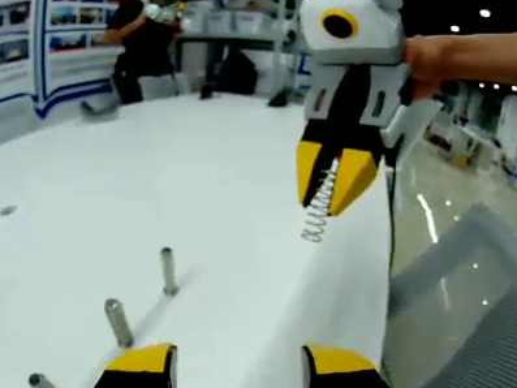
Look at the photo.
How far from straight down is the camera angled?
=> approximately 63 deg
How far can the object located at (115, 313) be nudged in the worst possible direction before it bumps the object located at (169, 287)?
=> approximately 7 cm
